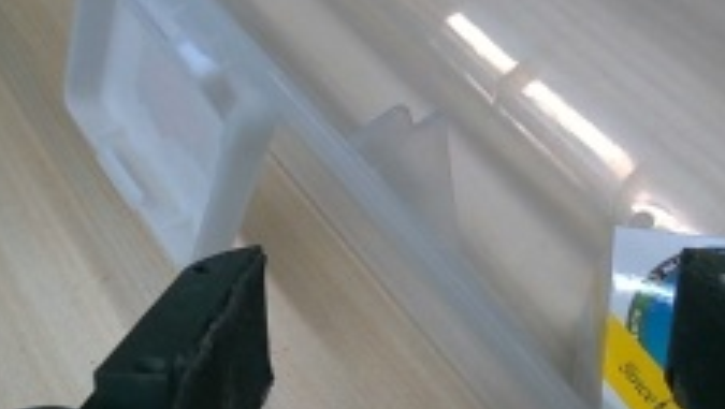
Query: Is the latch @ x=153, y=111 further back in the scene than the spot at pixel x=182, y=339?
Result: Yes
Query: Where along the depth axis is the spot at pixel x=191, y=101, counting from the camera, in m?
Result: 0.143 m
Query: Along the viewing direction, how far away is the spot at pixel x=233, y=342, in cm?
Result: 8.3 cm
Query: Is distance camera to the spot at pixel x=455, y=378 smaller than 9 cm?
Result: No
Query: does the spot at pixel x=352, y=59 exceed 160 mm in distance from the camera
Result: Yes
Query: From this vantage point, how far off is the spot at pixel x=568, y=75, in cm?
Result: 23.1 cm
